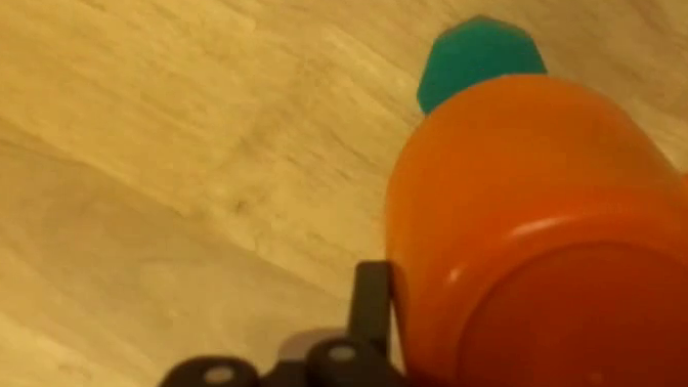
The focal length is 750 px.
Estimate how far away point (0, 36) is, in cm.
26.5
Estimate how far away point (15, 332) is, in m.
0.302
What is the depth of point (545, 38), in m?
0.246
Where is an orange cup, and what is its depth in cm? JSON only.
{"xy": [587, 326], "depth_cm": 12.0}
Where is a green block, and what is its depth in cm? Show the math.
Pixel: (481, 49)
Opposite edges: (422, 75), (531, 38)
Size in pixels = sqrt((531 - 422)^2 + (75 - 38)^2) = 115 px
Real size ≈ 3.3 cm
Distance = focal length * real size / size in pixels = 750 * 3.3 / 115 = 21.5 cm
